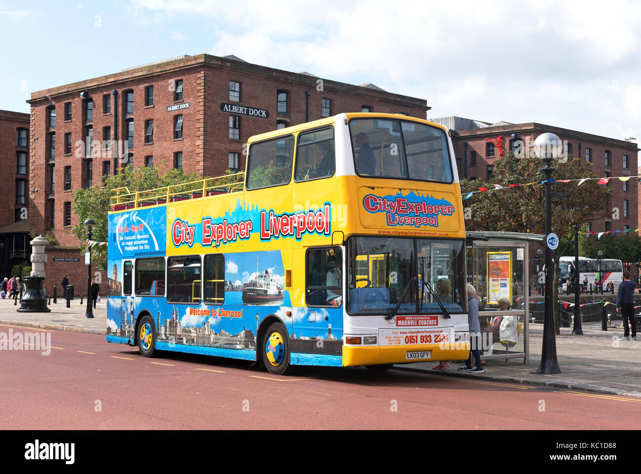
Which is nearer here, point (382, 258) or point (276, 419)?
point (276, 419)

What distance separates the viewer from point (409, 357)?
40.4 feet

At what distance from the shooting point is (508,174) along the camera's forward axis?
93.6ft

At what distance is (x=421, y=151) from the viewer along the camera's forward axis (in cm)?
1298

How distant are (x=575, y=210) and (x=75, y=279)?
4435 cm

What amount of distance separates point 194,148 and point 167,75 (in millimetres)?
6979

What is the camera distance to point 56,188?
6694cm

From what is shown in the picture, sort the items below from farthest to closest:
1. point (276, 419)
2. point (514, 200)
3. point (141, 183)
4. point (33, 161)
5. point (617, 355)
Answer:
point (33, 161)
point (141, 183)
point (514, 200)
point (617, 355)
point (276, 419)

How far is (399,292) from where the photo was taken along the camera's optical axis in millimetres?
12273

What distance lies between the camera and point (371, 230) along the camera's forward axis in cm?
1205

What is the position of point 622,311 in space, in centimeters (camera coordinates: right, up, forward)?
(952, -236, 2283)

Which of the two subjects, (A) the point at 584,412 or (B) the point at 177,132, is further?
(B) the point at 177,132

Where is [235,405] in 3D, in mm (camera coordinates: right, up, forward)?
(-1157, -2291, 9836)

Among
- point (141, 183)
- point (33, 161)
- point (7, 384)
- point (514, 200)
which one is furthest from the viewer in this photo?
point (33, 161)

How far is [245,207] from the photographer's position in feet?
47.6

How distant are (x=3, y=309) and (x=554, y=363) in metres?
35.3

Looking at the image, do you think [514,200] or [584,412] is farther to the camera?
[514,200]

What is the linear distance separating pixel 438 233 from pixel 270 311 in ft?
11.4

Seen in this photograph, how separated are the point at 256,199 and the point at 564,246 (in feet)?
164

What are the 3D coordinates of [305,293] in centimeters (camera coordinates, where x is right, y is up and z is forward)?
(-26, -101, 1284)

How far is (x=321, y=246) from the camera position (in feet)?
41.0

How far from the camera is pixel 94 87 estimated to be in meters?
63.3

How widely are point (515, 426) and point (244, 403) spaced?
143 inches
